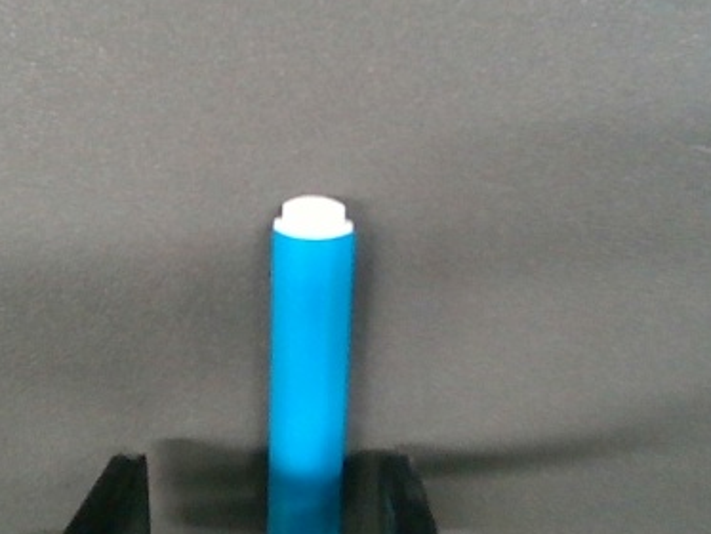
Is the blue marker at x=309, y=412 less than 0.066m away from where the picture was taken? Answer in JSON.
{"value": false}

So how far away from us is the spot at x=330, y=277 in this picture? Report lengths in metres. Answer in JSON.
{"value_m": 0.137}

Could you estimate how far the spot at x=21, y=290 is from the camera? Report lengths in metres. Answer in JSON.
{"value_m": 0.151}

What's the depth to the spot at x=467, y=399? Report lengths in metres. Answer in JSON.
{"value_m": 0.158}

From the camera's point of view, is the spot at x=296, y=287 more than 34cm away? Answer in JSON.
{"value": false}

